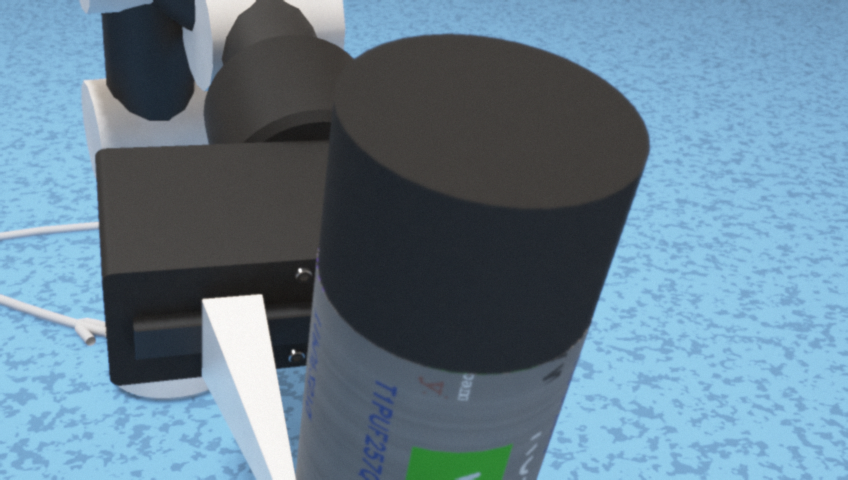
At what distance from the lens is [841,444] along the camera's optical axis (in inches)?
19.58

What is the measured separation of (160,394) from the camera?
0.519 m

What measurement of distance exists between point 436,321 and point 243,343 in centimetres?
10.6

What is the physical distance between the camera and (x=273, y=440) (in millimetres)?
252

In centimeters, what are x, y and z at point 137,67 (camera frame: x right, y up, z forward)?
(-13.2, 8.0, 45.2)

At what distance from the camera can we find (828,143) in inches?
37.25

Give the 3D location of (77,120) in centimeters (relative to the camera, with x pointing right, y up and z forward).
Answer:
(-34.7, 11.9, 98.0)

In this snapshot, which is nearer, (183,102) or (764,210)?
(183,102)

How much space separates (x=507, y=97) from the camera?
0.189 m

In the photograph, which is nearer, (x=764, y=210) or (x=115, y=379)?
(x=115, y=379)

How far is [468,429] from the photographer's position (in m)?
0.196

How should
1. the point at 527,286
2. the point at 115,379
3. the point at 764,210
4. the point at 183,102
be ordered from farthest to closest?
the point at 764,210, the point at 183,102, the point at 115,379, the point at 527,286

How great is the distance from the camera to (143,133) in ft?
1.540

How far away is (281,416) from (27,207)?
0.586 metres

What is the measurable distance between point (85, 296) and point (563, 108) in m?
0.512

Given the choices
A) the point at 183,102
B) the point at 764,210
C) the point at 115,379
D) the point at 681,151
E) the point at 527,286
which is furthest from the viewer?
the point at 681,151

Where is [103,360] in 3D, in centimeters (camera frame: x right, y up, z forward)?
(-18.4, -6.9, 56.2)

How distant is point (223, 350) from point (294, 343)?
35 mm

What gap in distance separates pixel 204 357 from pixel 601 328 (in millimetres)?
362

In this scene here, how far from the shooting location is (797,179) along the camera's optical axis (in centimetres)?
85.3

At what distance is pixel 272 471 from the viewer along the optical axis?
246mm

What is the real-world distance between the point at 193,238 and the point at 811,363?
41.4cm

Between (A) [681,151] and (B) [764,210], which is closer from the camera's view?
(B) [764,210]
